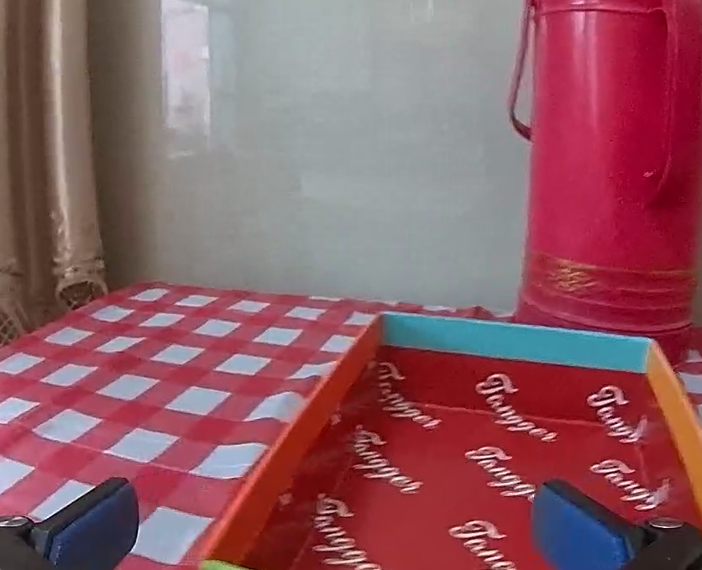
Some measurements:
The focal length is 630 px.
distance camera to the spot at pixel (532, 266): 19 in.
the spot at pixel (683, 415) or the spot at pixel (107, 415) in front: The spot at pixel (683, 415).
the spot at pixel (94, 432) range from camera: 13 in.
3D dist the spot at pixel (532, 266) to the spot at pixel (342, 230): 9 in.
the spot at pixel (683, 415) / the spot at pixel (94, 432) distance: 12 in.
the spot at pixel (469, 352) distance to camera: 14 in.
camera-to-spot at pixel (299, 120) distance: 24 in.
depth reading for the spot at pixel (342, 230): 25 in.
